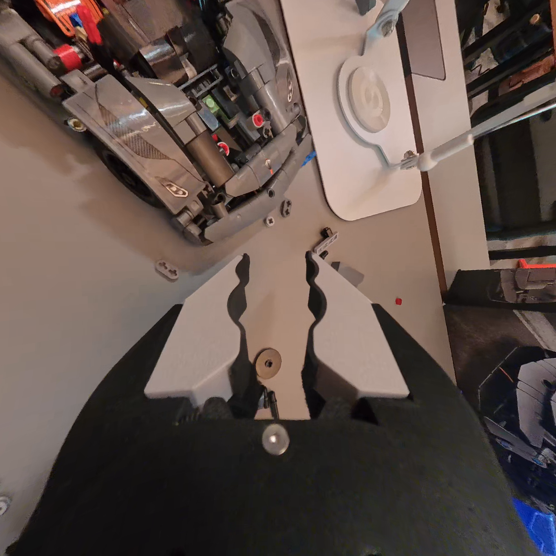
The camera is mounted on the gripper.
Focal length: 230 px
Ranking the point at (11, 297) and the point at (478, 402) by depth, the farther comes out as the point at (478, 402).
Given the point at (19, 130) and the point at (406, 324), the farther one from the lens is the point at (406, 324).
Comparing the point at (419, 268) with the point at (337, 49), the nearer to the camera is the point at (337, 49).
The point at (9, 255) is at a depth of 118 mm.
